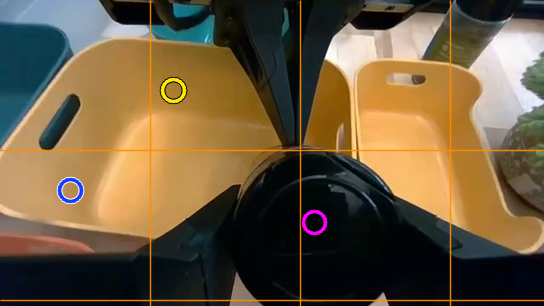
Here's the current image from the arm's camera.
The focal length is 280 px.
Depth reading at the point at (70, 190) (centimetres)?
20.1 centimetres.
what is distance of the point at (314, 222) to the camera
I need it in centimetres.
7.5 centimetres.
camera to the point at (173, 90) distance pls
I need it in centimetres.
24.4 centimetres.
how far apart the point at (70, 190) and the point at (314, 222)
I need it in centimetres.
20.3 centimetres.
